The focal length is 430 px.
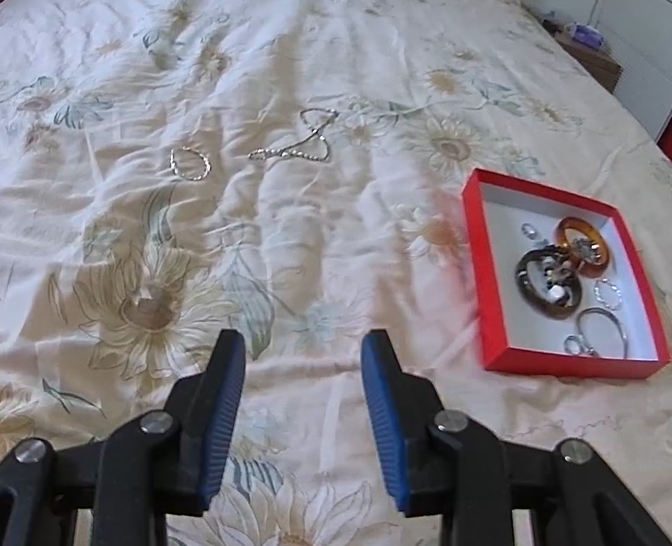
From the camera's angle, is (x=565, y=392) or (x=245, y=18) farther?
(x=245, y=18)

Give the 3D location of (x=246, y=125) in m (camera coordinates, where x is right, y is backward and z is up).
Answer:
(-0.096, -0.437, 0.159)

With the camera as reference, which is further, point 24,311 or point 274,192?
point 274,192

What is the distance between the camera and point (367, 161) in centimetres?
45.9

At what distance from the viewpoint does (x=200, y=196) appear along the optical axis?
375 mm

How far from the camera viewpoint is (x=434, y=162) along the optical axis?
464 millimetres

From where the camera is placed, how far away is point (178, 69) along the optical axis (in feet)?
1.696

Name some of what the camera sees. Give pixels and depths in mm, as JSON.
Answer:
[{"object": "flowered quilt", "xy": [45, 192], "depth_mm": 324}]

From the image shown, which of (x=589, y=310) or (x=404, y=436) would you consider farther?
(x=589, y=310)

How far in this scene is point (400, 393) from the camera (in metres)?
0.093

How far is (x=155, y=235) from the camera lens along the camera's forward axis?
335 millimetres

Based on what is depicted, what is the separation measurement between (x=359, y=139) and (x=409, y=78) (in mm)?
211

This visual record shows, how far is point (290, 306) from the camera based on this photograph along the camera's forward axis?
328 millimetres

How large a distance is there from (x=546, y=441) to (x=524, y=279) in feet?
0.506

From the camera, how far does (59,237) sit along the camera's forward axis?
0.986 feet

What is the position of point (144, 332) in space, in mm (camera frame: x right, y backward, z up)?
(-137, -287, -45)

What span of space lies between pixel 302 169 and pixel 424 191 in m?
0.128

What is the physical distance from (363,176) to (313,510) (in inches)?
12.94
